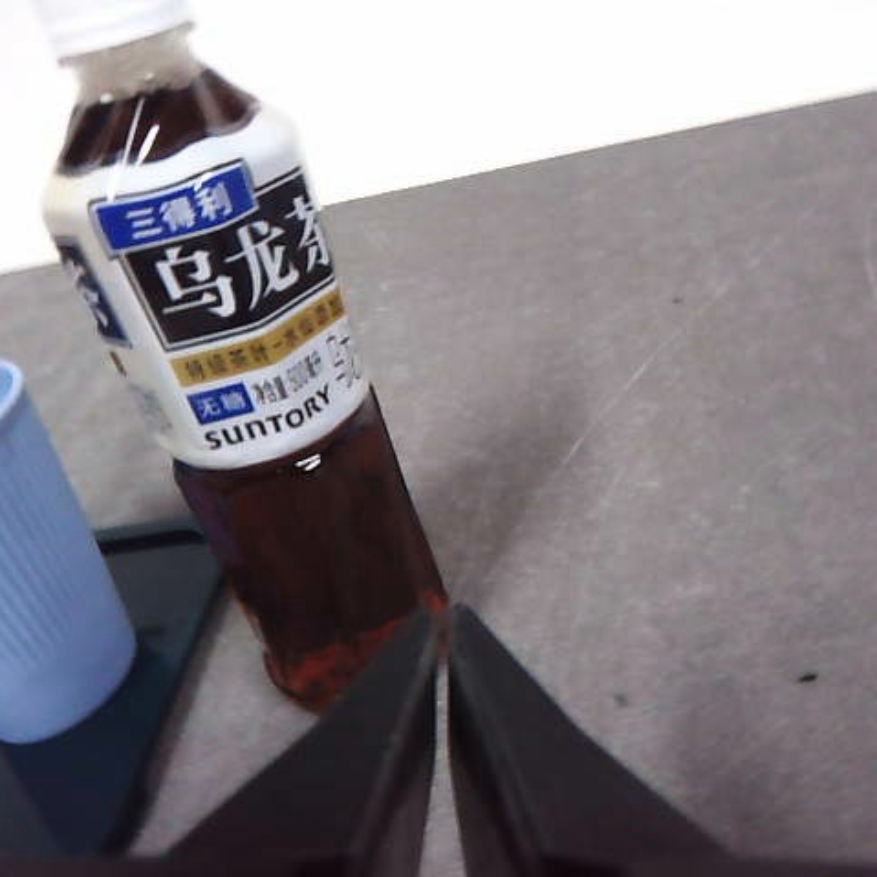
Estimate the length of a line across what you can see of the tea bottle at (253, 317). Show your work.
Physical span ≈ 5.6 cm
Edge pixels: (125, 380), (336, 277)
Apparent span = √((336 − 125)² + (380 − 277)²) = 235 px
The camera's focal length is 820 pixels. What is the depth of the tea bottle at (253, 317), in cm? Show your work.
Distance = focal length × physical span ÷ apparent span = 820 × 5.6 ÷ 235 = 19.5 cm
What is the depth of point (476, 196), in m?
0.642
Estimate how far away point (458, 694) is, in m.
0.101
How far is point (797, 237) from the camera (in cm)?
46.4
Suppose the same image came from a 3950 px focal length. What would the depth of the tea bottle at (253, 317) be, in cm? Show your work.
Distance = focal length × physical span ÷ apparent span = 3950 × 5.6 ÷ 235 = 94.1 cm
